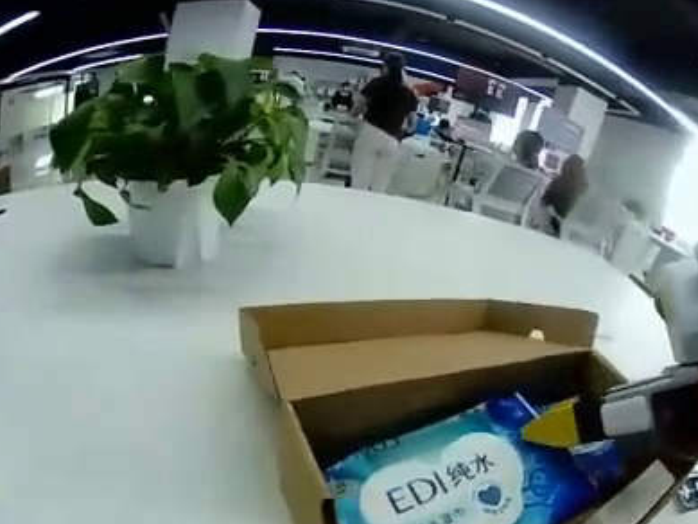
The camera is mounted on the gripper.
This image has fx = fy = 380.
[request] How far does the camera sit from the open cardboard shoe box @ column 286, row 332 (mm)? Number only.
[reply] 337
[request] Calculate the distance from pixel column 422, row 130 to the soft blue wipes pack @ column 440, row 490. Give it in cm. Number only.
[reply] 532.4
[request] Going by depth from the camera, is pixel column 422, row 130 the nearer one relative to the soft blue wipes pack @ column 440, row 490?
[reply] Nope.
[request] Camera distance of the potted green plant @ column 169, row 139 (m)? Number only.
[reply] 0.371
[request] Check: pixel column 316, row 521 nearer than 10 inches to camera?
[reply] Yep.
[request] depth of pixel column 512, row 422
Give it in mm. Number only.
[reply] 231
